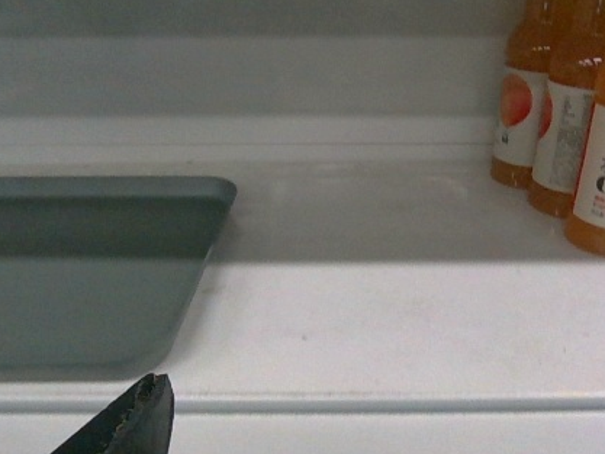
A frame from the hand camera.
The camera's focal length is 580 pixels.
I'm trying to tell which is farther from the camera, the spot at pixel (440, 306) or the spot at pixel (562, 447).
The spot at pixel (440, 306).
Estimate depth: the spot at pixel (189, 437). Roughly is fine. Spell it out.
Two hundred eighty-four millimetres.
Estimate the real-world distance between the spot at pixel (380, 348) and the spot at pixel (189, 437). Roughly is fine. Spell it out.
One hundred ten millimetres.
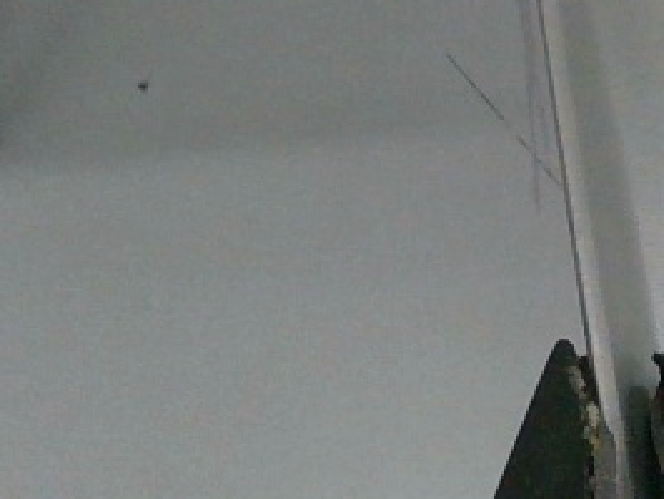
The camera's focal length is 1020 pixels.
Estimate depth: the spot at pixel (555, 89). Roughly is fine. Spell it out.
One hundred sixteen millimetres.
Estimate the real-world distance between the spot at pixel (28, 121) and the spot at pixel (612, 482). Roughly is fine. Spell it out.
One thousand eighty-six millimetres.
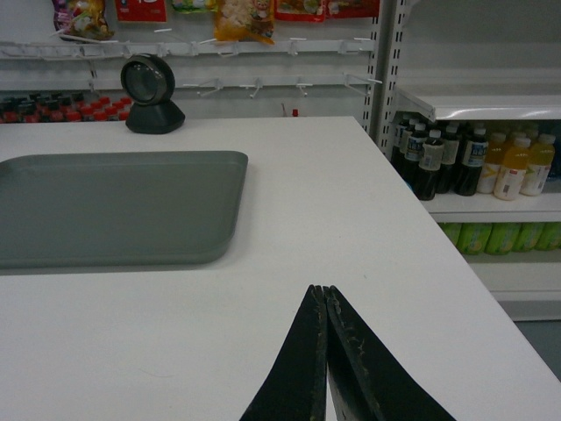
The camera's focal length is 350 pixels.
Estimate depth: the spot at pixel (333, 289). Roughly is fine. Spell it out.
Ninety-five millimetres.
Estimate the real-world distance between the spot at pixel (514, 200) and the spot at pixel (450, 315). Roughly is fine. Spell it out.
Nine hundred eighty-eight millimetres.
